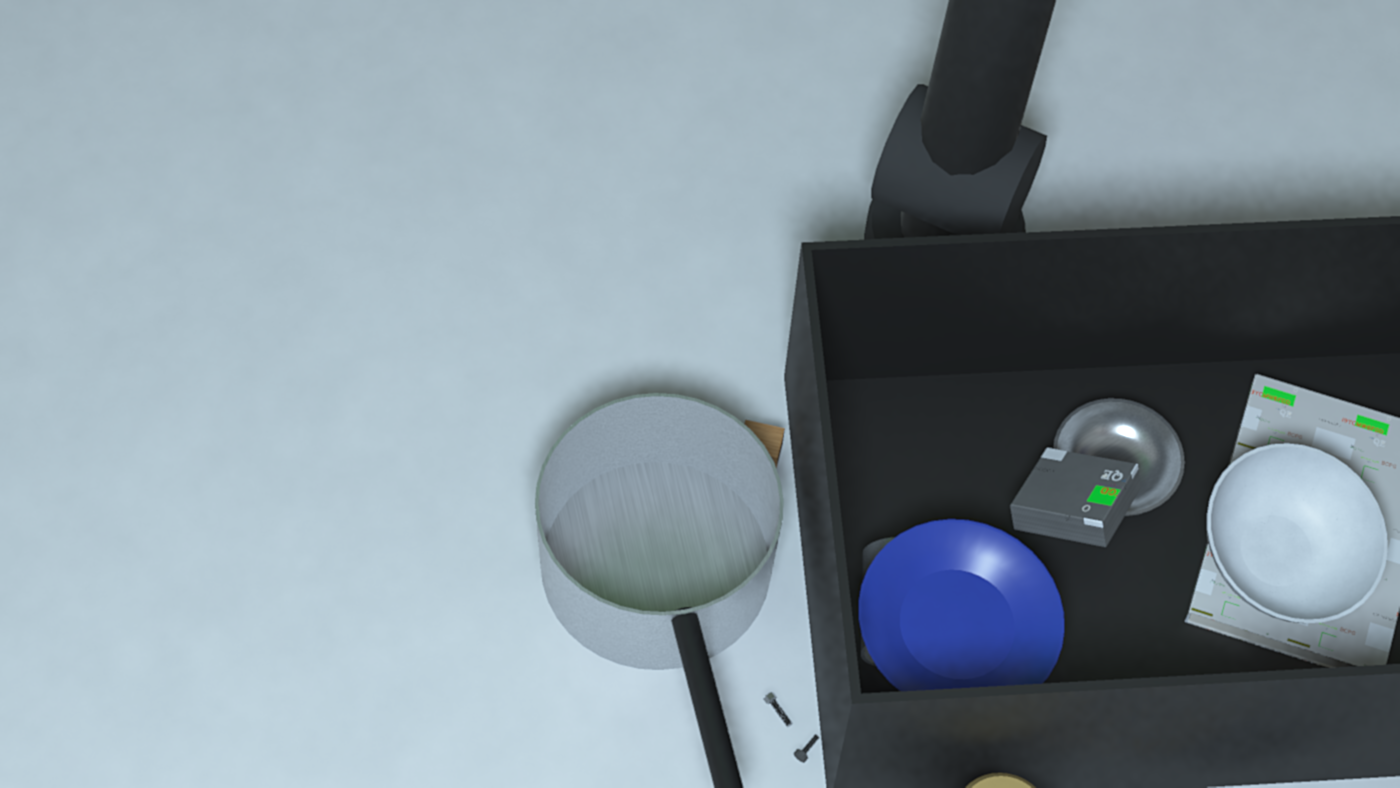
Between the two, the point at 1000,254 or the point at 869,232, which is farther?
the point at 869,232

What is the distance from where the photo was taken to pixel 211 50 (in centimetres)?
254.6

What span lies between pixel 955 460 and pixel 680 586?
0.875 ft

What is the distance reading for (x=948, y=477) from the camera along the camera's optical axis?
2354 mm

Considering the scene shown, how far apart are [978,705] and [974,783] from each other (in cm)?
9.8

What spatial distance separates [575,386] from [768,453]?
23.2 centimetres

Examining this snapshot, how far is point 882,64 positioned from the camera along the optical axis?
8.420ft

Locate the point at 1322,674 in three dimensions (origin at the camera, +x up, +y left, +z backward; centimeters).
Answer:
(-20.8, -46.2, -204.0)

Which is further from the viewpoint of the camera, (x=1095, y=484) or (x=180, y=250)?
(x=180, y=250)

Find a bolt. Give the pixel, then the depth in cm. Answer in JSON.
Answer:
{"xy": [808, 746], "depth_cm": 222.4}

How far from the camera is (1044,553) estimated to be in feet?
7.618

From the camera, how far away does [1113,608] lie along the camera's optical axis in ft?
7.544

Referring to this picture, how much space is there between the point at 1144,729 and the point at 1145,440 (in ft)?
1.131

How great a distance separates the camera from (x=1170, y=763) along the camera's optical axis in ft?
7.128

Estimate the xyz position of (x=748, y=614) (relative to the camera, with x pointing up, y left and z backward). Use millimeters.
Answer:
(-180, -40, -2247)

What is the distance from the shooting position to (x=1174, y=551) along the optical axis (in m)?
2.327

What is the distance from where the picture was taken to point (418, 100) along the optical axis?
2527 mm

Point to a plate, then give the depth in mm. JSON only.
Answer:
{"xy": [960, 609], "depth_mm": 2212}
